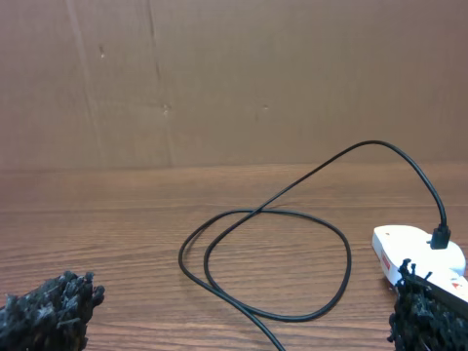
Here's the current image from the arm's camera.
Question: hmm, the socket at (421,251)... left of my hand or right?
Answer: right

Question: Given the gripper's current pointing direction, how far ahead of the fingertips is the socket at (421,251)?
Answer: 0.167 m

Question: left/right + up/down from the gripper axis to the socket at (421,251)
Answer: right: 0.163 m, then down: 0.117 m

